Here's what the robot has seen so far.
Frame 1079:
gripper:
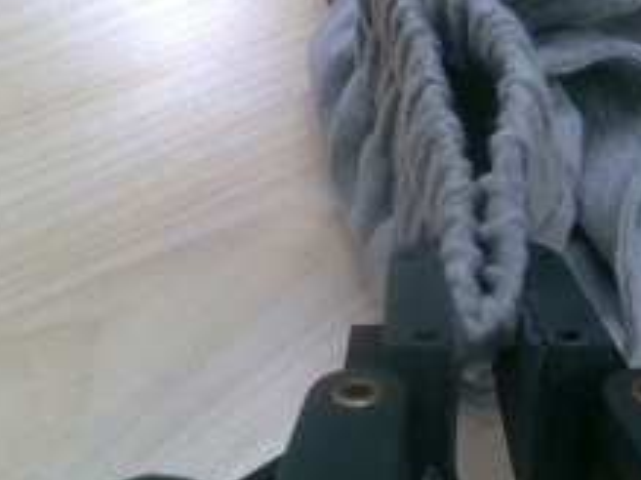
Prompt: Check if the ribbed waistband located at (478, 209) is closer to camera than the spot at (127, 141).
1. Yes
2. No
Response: 1. Yes

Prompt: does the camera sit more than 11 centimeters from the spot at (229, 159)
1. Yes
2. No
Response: 1. Yes

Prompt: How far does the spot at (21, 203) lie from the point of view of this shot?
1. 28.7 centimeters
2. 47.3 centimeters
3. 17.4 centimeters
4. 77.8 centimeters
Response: 3. 17.4 centimeters

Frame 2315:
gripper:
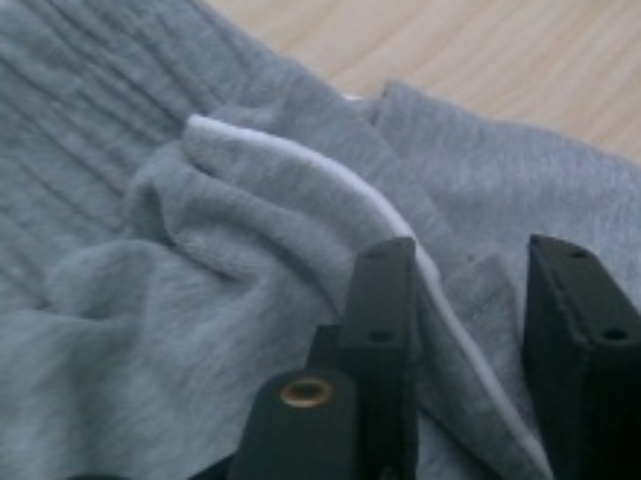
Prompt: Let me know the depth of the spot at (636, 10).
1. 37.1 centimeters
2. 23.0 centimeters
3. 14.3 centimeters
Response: 2. 23.0 centimeters

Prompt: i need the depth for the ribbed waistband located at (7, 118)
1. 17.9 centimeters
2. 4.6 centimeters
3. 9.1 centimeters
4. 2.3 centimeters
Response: 1. 17.9 centimeters

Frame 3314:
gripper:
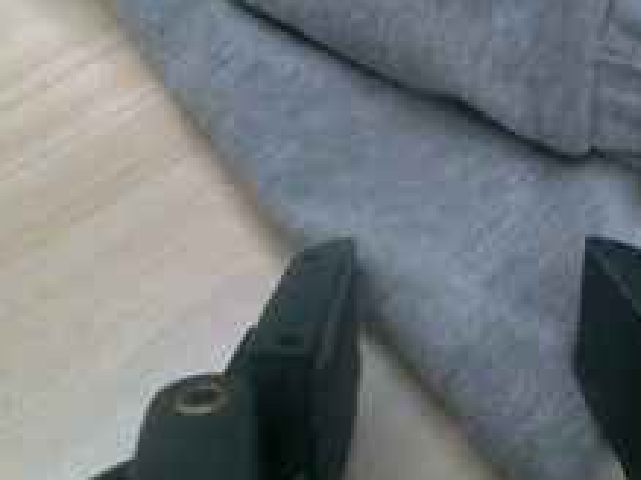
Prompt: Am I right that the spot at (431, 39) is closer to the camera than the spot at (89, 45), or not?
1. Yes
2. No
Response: 1. Yes

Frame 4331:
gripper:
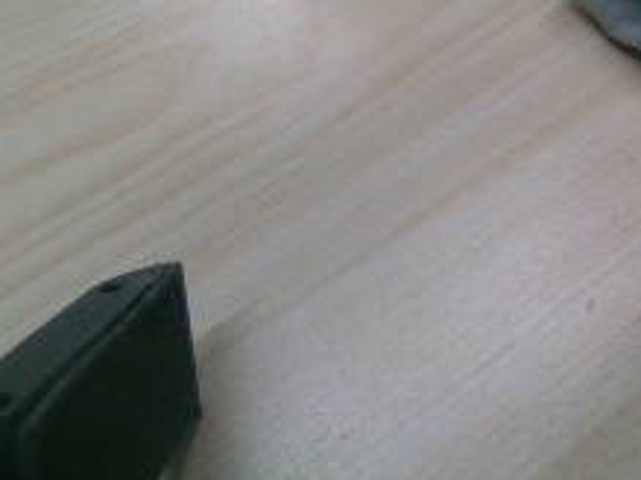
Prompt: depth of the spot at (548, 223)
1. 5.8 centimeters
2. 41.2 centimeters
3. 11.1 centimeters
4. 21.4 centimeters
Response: 3. 11.1 centimeters

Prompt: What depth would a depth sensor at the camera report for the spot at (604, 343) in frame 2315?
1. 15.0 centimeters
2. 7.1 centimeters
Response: 2. 7.1 centimeters

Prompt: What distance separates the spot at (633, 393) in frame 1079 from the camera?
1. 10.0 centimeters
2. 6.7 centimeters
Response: 2. 6.7 centimeters

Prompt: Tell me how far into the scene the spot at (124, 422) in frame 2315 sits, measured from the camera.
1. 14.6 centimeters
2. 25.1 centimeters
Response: 1. 14.6 centimeters

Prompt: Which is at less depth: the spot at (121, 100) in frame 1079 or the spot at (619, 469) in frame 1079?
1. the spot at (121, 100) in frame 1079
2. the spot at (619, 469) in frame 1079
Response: 2. the spot at (619, 469) in frame 1079

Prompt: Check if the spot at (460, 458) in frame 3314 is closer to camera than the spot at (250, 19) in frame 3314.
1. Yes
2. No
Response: 1. Yes

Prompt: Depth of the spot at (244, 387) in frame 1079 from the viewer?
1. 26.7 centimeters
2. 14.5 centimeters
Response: 2. 14.5 centimeters

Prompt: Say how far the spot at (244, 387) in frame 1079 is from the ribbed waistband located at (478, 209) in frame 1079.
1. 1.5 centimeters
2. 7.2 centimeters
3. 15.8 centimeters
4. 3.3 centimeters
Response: 2. 7.2 centimeters

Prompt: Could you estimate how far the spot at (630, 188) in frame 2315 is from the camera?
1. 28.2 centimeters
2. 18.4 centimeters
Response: 2. 18.4 centimeters

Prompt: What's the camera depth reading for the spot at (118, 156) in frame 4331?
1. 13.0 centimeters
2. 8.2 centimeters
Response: 1. 13.0 centimeters

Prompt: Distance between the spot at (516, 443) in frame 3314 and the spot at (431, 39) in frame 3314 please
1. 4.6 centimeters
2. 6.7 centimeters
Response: 2. 6.7 centimeters

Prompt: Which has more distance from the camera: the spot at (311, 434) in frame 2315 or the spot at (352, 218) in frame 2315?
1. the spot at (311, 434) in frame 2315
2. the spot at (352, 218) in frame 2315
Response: 2. the spot at (352, 218) in frame 2315

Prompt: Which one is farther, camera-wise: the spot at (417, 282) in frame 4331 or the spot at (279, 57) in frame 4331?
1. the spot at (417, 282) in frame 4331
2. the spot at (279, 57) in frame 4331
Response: 2. the spot at (279, 57) in frame 4331

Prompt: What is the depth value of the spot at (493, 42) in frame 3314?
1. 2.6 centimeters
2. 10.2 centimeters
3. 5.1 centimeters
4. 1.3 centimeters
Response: 2. 10.2 centimeters

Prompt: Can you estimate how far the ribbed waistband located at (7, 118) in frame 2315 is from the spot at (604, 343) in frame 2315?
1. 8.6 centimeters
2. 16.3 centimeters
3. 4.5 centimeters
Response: 2. 16.3 centimeters

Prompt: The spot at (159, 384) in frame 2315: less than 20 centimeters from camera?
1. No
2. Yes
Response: 2. Yes

